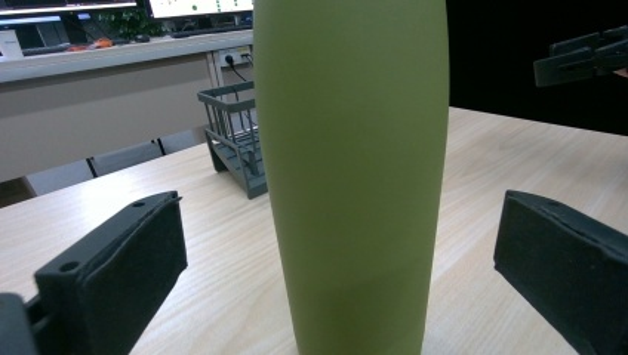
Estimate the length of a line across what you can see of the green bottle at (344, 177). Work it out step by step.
Actual size: about 6.2 cm
Opposite edges: (267, 177), (440, 177)
Size in the image = 440 - 267 = 173 px
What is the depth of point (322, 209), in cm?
10.8
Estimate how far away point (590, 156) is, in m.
0.371
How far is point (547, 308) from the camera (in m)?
0.075
